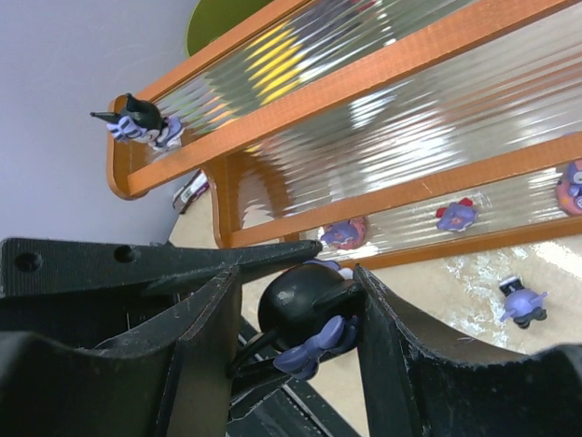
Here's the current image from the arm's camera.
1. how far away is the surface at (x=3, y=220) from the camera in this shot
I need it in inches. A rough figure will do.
23
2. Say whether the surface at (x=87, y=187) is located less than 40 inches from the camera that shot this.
yes
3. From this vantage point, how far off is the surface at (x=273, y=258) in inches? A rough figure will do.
6
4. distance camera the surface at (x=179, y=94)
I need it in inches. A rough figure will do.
13
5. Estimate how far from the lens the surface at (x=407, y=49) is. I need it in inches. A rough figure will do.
8
